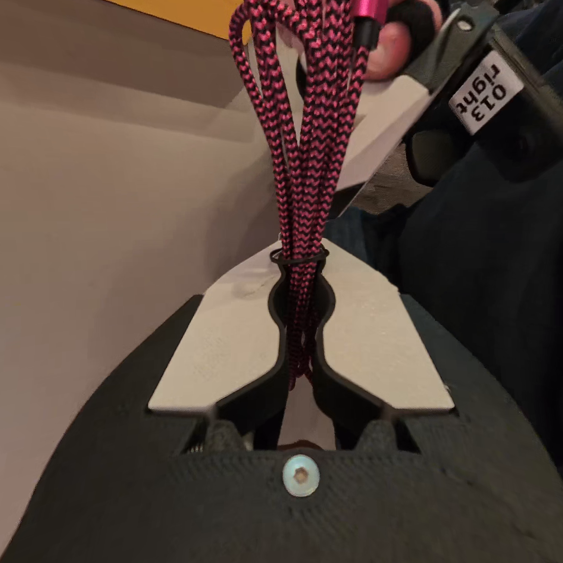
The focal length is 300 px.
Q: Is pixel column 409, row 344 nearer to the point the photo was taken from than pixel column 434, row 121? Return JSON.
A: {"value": true}
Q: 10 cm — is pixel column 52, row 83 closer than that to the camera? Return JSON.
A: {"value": false}
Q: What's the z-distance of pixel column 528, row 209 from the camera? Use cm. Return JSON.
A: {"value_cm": 25.1}
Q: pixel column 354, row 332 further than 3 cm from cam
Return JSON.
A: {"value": true}
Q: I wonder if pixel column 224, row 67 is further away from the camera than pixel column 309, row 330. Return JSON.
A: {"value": true}
